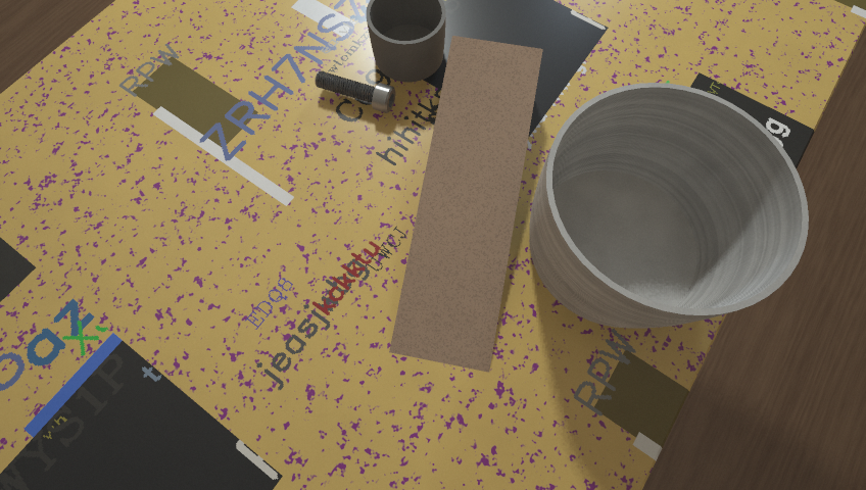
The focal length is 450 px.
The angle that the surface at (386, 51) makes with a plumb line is 1°.
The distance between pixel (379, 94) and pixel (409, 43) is 0.04 m.
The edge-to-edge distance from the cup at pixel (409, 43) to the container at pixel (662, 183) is 0.12 m.
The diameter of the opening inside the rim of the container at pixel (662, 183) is 0.12 m.
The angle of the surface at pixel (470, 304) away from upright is 79°.
